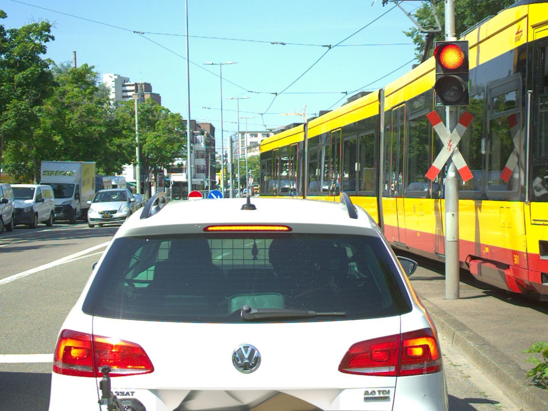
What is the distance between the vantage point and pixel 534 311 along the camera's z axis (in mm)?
12524

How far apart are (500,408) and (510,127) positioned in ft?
17.3

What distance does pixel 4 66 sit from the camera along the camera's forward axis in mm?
55086

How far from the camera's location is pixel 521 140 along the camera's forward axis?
13385mm

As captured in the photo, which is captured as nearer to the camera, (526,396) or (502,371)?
(526,396)

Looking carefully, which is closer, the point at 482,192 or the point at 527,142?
the point at 527,142

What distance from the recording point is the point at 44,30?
5614cm

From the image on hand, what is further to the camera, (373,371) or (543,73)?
(543,73)

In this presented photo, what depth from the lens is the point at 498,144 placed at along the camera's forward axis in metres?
13.7

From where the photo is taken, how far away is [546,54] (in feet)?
38.5

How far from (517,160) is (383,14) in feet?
45.2

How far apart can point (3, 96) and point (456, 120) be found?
4365cm

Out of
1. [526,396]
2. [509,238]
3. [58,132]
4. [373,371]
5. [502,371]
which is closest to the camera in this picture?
[373,371]

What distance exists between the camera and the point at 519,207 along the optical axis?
40.5 ft

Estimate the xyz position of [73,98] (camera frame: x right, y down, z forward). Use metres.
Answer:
(-10.95, -5.79, 64.05)

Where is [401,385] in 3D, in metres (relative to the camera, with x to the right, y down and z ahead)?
(0.49, 0.68, 4.47)

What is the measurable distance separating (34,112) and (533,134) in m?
45.0

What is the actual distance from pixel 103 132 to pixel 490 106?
5343 centimetres

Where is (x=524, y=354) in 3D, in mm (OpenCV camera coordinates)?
(2016, 1193, 9447)

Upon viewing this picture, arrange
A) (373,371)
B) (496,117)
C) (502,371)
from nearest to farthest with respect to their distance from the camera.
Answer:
(373,371), (502,371), (496,117)

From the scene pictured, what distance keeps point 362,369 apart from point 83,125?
200ft

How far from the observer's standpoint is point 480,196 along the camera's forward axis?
1375 centimetres

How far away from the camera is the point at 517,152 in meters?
13.3
